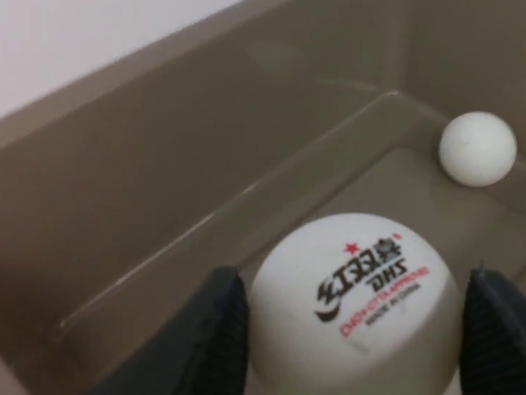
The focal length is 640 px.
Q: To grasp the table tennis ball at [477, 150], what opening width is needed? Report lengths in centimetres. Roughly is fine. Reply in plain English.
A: Just about 4 cm.
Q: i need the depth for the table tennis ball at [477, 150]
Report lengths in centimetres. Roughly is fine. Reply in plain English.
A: It's 35 cm away.
